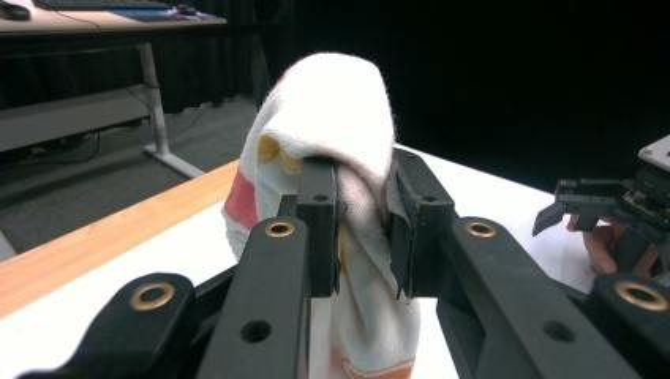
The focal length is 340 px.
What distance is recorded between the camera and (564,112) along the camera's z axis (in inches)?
26.52

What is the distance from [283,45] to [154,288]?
156.4cm

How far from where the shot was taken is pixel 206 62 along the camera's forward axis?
2.407 metres

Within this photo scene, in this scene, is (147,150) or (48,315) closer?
(48,315)

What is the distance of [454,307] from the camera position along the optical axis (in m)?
0.078

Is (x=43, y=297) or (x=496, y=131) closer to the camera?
(x=43, y=297)

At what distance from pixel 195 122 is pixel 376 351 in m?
2.478

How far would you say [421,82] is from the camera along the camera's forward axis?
2.681 ft

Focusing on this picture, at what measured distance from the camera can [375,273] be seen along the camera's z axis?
10.3cm

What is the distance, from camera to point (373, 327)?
4.11 inches

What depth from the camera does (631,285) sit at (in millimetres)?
61

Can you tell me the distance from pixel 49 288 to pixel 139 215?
130 mm

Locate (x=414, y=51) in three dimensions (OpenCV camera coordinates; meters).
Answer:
(0.188, -0.327, 0.807)

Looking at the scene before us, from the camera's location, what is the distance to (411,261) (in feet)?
0.280

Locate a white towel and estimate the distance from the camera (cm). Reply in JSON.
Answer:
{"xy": [332, 149], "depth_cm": 9.9}

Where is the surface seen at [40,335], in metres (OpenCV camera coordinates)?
(-0.243, 0.120, 0.281)

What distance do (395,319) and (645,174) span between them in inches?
13.37
